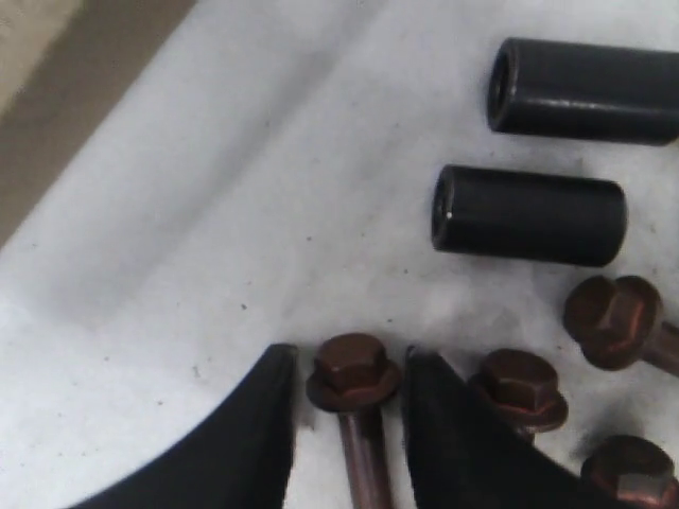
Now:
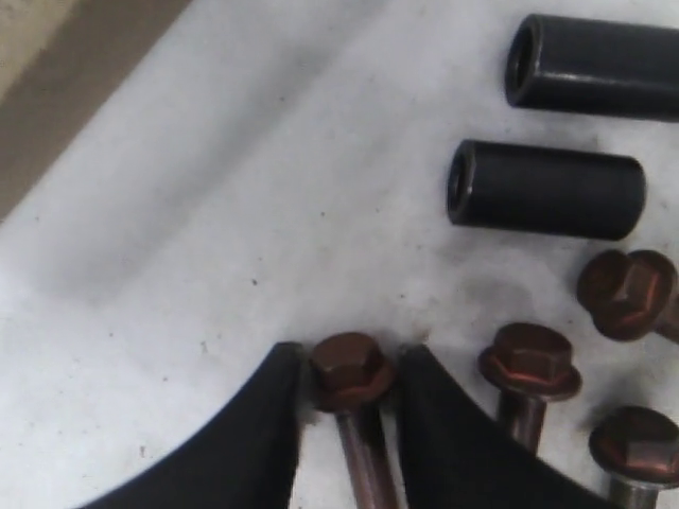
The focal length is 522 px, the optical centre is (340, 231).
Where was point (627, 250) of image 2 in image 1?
[614, 276]
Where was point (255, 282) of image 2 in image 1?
[244, 307]
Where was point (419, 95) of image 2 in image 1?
[402, 124]
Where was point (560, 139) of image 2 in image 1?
[544, 165]
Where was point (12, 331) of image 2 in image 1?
[12, 353]
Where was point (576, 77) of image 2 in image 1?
[555, 103]
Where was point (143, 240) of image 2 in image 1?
[136, 265]
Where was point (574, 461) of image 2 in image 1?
hidden
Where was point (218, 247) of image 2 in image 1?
[207, 272]
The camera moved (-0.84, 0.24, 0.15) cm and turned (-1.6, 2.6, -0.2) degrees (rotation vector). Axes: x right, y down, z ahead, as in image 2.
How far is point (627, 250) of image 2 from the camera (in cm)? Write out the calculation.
In image 1: (614, 276)
Lens distortion: small
Corrected for the turn = (614, 276) rotated by (1.6, -2.6, 0.2) degrees = (584, 261)
Disparity in x = 584 - 627 = -43 px
Pixels from centre = 584 - 340 = 244 px
Depth = (focal length * move right - pixels from centre * move ahead) / disparity = (522 * (-0.84) - 244 * 0.15) / (-43) = (-438.48 - 36.6) / (-43) = -475.08 / (-43) = 11.0 cm
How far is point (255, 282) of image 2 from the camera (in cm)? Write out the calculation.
In image 1: (244, 307)
Lens distortion: small
Corrected for the turn = (244, 307) rotated by (1.6, -2.6, 0.2) degrees = (219, 292)
Disparity in x = 219 - 255 = -36 px
Pixels from centre = 219 - 340 = -121 px
Depth = (focal length * move right - pixels from centre * move ahead) / disparity = (522 * (-0.84) - (-121) * 0.15) / (-36) = (-438.48 - (-18.15)) / (-36) = -420.33 / (-36) = 11.7 cm
